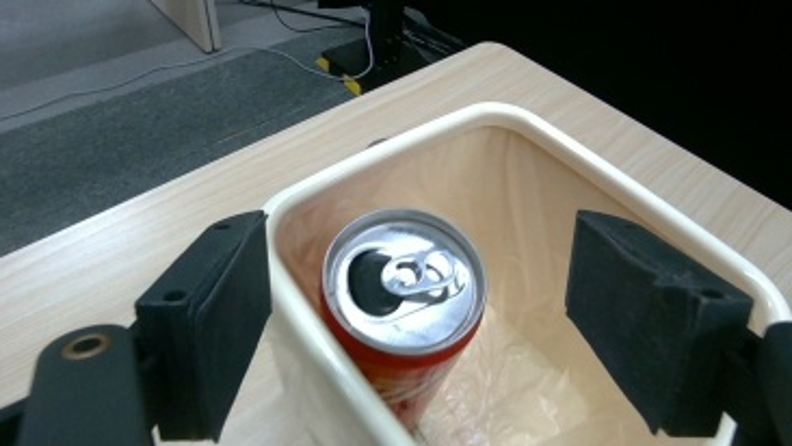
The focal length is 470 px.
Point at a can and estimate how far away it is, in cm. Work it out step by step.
Position in the image: (403, 278)
Endpoints: (326, 260), (464, 348)
Size in pixels = √((464 - 326)² + (348 - 260)²) = 164 px
Physical size ≈ 5.2 cm
Distance = focal length × physical size / size in pixels = 470 × 5.2 / 164 = 14.9 cm
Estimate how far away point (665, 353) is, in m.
0.07
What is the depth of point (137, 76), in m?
1.47
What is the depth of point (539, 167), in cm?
23.7
